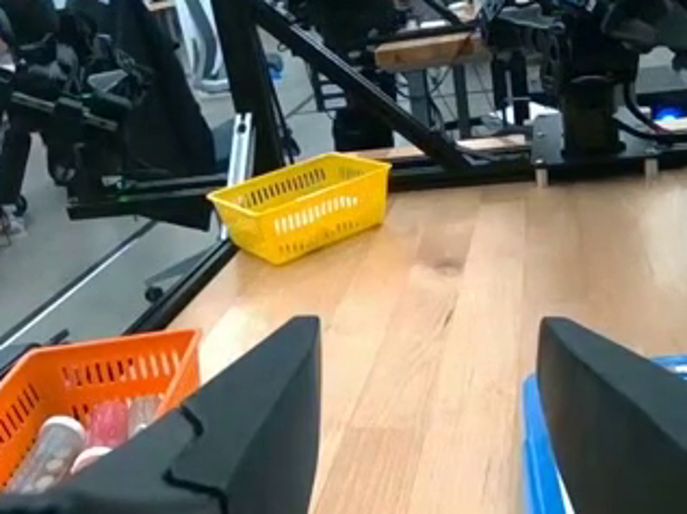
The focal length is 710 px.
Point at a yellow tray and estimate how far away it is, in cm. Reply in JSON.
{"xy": [304, 207], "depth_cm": 64.1}
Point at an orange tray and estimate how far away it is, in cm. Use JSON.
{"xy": [74, 376], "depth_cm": 42.8}
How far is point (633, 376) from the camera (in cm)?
8.3
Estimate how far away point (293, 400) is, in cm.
8.1
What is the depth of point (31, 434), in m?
0.410
